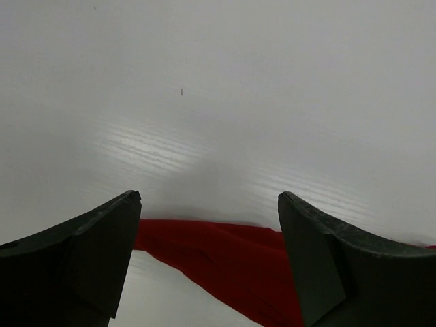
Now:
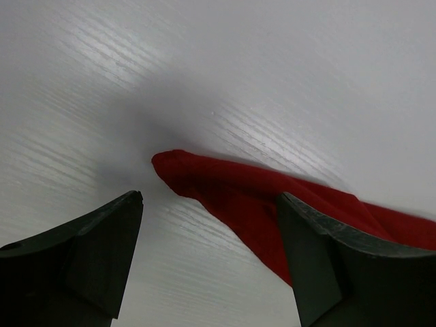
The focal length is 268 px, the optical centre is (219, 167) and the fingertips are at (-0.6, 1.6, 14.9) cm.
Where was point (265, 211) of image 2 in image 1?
[199, 253]
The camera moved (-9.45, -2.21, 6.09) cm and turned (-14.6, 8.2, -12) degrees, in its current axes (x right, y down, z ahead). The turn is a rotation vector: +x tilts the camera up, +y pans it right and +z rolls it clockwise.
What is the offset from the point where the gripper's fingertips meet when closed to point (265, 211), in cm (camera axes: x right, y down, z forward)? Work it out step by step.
Same point in image 1: (199, 253)
Lens distortion: small
With the camera's turn undone = (199, 253) rotated by (14.6, -8.2, 12) degrees = (151, 174)
Parallax in x = 151 - 265 = -114 px
Pixels from centre = 151 - 219 = -68 px
Depth = (focal length * move right - pixels from centre * move ahead) / parallax = (268 * (-9.45) - (-68) * 6.09) / (-114) = (-2532.6 - (-414.12)) / (-114) = -2118.48 / (-114) = 18.6 cm
Right of the camera = (x - centre x) * depth / focal length = (265 - 219) * 18.6 / 268 = 3.2 cm
Down from the camera = (y - centre y) * depth / focal length = (211 - 167) * 18.6 / 268 = 3.1 cm
Offset = (right, down, depth) - fingertips = (3.2, 3.1, 18.6) - (-0.6, 1.6, 14.9) = (3.8, 1.5, 3.7) cm
Between the fingers? no
